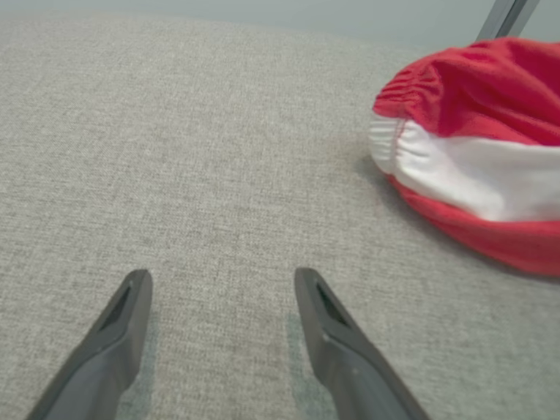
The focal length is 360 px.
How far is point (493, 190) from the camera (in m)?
0.122
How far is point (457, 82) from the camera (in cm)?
12.3
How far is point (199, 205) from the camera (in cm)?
14.5
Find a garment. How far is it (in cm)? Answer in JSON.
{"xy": [540, 171], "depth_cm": 11.1}
